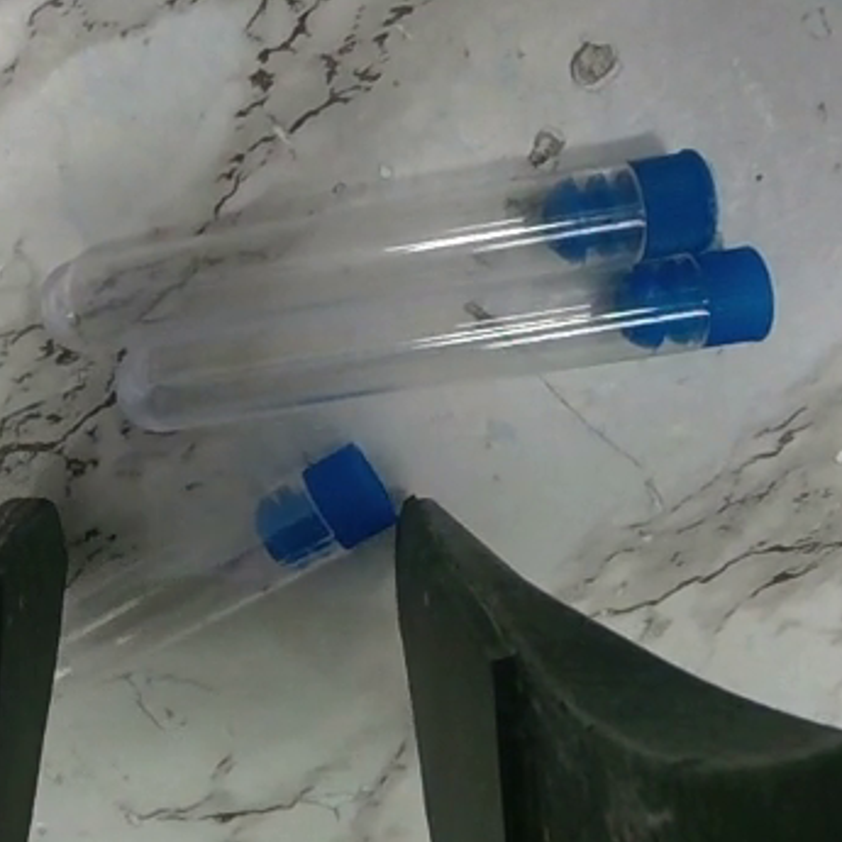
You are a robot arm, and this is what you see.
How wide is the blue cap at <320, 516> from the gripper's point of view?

approx. 1.2 cm

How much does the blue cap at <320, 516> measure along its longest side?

approx. 1.9 cm

